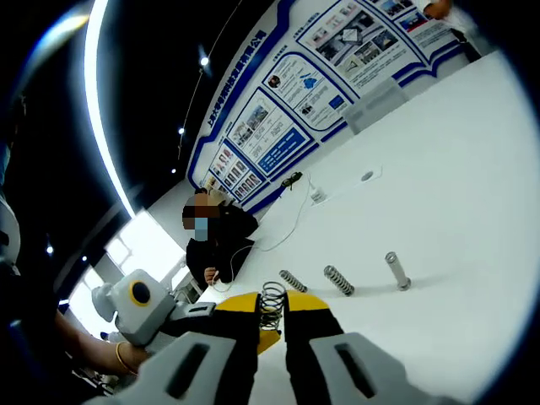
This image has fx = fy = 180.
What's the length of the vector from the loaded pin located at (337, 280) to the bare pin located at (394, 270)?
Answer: Approximately 78mm
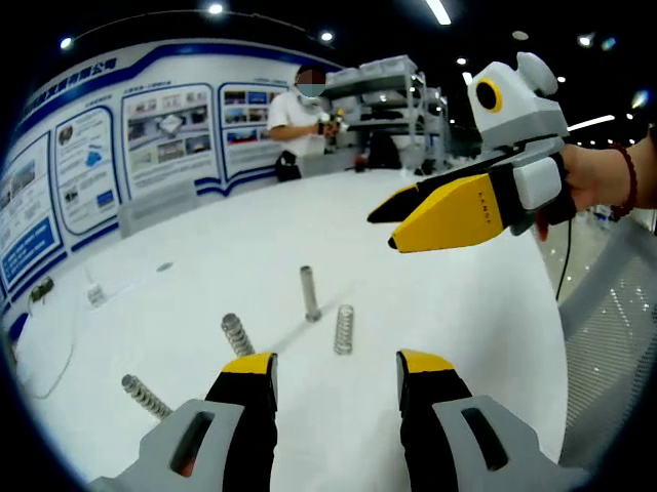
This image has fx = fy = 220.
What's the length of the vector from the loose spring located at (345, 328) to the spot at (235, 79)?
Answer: Approximately 2615mm
